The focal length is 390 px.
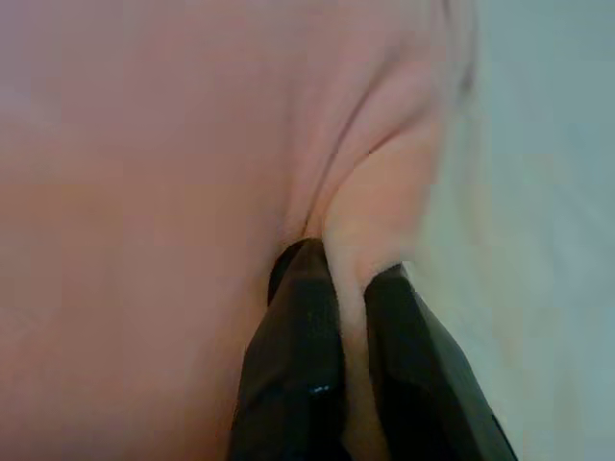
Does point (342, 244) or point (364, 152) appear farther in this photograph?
point (364, 152)

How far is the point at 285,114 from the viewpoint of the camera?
0.326 feet

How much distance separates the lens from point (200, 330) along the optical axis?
0.079 metres

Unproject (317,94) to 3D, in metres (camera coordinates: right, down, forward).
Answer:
(0.003, -0.035, 0.102)

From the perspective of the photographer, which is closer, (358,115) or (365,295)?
(365,295)

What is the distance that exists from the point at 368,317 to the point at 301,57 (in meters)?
0.071

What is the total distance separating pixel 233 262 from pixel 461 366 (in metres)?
0.051

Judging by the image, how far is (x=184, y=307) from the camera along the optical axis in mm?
79

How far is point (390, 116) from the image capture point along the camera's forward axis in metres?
0.106

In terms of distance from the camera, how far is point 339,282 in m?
0.070

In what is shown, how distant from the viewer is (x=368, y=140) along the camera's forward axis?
0.101 metres

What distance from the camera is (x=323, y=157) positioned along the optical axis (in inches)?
3.88

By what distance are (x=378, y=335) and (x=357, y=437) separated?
1.8 centimetres

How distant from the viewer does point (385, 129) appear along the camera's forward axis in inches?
4.11

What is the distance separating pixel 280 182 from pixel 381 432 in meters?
0.059

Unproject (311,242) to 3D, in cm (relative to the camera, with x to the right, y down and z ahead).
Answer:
(0.1, 0.3, 8.3)

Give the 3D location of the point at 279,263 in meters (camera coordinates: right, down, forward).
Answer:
(-0.006, 0.008, 0.091)

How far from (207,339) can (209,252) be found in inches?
0.74

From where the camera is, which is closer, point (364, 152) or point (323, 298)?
point (323, 298)

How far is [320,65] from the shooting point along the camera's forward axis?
0.103 metres

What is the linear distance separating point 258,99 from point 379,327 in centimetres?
6.4
